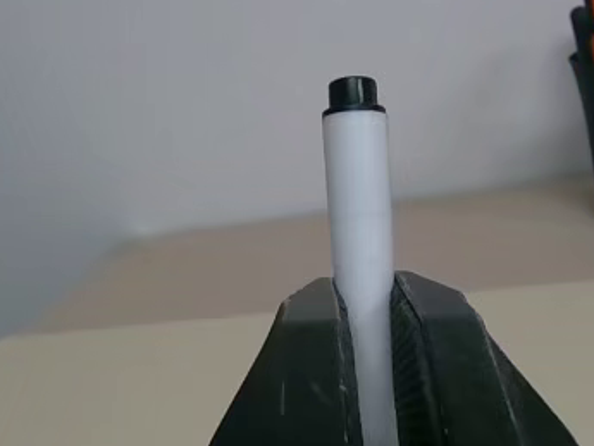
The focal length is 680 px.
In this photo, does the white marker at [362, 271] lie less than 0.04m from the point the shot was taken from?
nope
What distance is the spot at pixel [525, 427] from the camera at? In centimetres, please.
6.4cm
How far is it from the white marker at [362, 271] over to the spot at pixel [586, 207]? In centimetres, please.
47.9cm
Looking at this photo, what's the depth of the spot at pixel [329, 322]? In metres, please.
0.079m
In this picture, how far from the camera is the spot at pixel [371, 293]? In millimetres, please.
94mm
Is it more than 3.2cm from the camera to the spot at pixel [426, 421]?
yep
